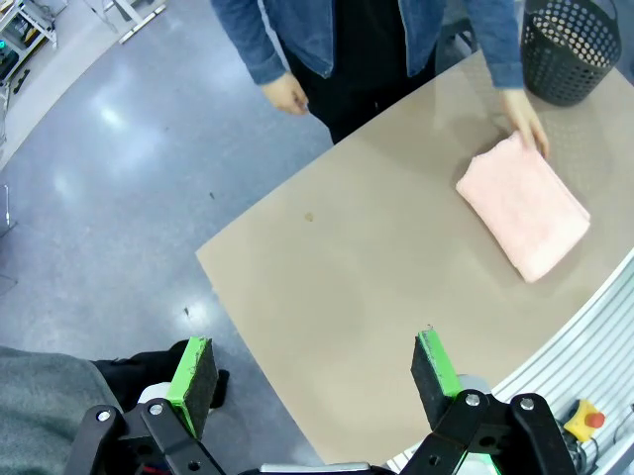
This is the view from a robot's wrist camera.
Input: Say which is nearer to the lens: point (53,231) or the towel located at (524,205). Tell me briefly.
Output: the towel located at (524,205)
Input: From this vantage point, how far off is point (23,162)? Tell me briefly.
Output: Around 2390 mm.
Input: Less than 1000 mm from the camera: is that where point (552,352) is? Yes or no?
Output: yes
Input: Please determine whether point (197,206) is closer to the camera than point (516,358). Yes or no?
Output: no
